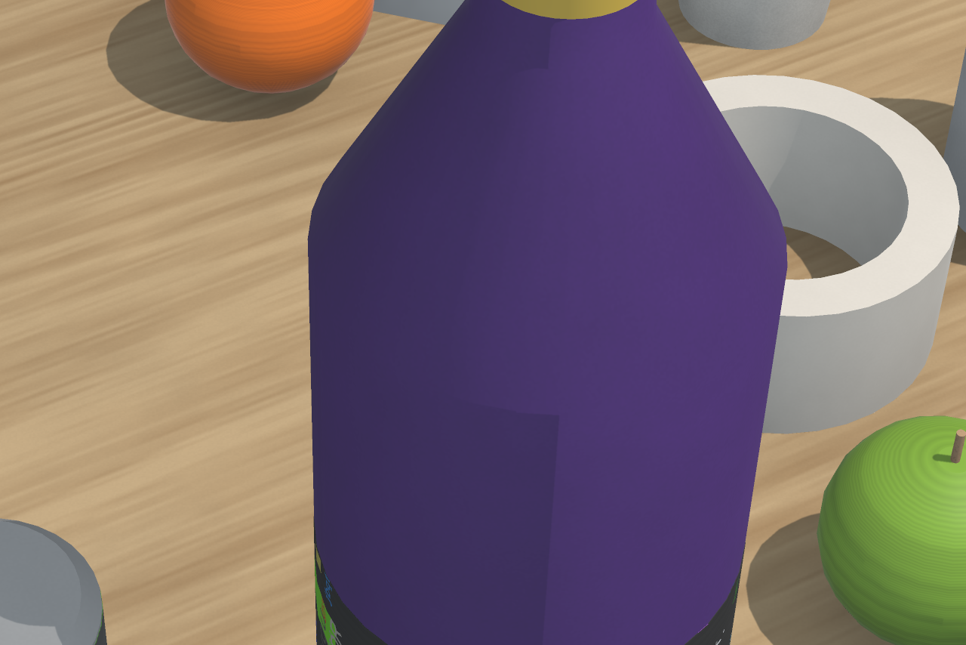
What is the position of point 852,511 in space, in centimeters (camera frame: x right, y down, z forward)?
(9.6, 4.9, 68.7)

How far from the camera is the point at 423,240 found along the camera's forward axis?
452 millimetres

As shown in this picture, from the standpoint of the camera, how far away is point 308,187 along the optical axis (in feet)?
2.753

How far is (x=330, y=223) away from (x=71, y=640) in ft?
0.394

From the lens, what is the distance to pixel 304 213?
830mm

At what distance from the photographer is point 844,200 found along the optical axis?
0.813 meters

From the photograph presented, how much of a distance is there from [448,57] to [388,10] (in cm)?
45.9

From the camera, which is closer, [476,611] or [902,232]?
[476,611]

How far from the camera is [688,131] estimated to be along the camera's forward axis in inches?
17.76

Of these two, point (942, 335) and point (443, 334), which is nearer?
point (443, 334)

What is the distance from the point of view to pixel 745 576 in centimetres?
73.0

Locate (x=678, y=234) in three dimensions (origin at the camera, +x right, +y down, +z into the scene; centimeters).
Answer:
(3.3, -1.5, 45.1)

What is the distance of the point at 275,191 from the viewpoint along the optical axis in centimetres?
83.7

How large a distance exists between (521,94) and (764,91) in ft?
1.236

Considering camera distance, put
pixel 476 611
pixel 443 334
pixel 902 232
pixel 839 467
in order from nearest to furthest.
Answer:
pixel 443 334 < pixel 476 611 < pixel 839 467 < pixel 902 232

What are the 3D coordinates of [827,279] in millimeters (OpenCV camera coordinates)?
(98, -12, 746)

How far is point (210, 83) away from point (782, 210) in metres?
0.195

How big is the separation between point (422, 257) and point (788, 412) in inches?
12.91

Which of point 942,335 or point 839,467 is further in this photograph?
point 942,335

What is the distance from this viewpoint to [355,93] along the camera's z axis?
87.3 centimetres

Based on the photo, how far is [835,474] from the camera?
0.702 meters

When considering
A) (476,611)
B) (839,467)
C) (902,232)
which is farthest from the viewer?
(902,232)

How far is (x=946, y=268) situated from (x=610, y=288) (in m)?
0.337
